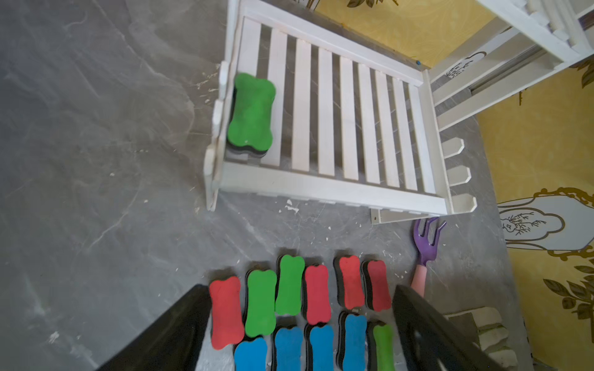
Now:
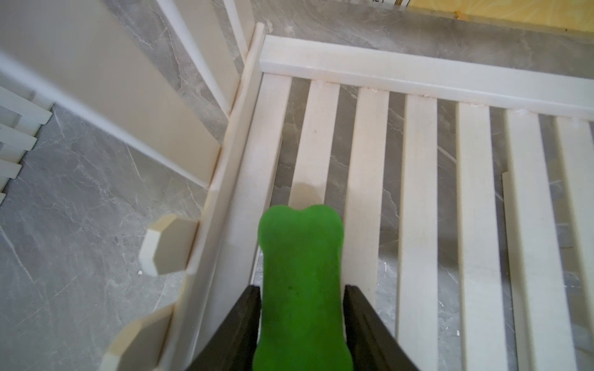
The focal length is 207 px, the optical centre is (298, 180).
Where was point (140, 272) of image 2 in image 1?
[111, 173]
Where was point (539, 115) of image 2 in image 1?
[370, 68]
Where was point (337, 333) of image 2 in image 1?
moved
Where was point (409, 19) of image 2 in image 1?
[316, 19]
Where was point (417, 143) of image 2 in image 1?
[324, 70]
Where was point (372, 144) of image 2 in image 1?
[304, 66]
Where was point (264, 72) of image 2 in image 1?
[245, 16]
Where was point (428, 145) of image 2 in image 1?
[328, 71]
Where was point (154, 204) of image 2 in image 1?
[118, 119]
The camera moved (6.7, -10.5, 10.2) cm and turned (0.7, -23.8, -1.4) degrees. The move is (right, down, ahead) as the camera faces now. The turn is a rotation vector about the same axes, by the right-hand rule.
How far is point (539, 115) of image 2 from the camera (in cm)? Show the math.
Same point in image 1: (370, 68)
Lens distortion: small, but non-square pixels can throw off triangulation
Depth by eye: about 13.2 cm
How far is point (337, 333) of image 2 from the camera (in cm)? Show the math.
Same point in image 1: it moved, so can't triangulate
Depth by eye: about 8.1 cm
